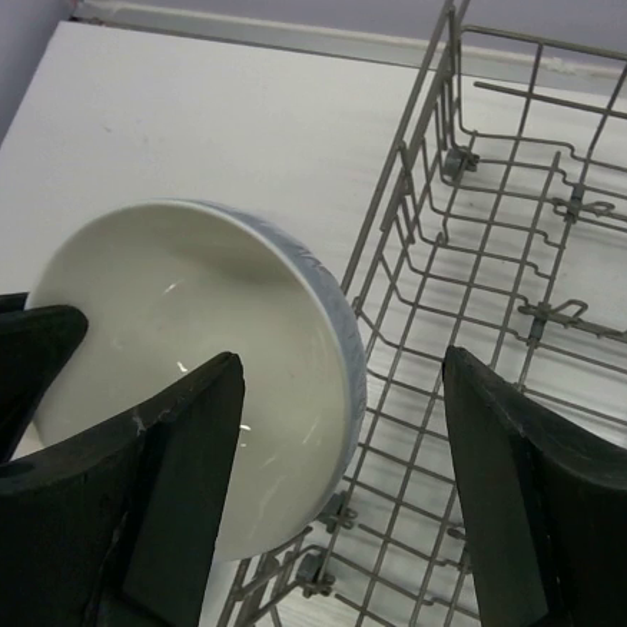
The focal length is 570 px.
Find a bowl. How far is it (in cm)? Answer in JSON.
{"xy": [173, 327], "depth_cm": 21.9}
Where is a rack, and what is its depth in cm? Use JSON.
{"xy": [589, 226], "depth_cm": 49.2}
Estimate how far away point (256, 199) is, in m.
0.58
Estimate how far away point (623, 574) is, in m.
0.06
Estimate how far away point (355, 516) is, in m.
0.46
